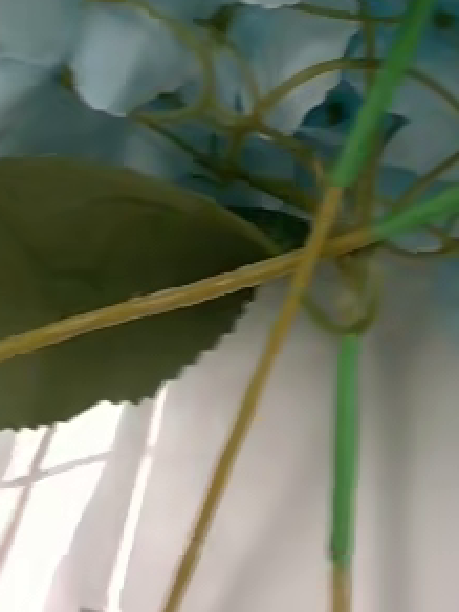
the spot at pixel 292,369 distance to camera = 208 mm
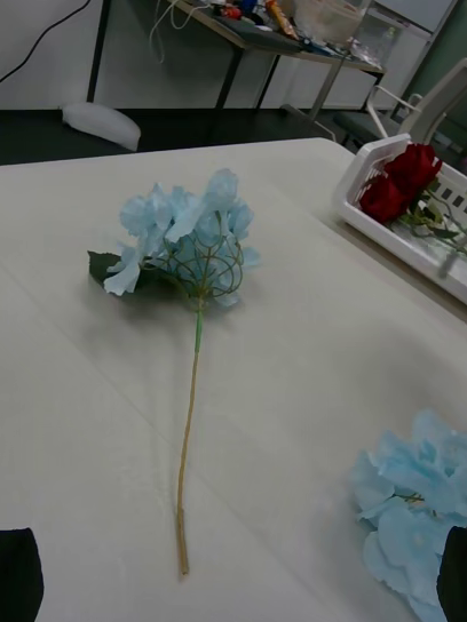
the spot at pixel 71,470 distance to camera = 282 mm
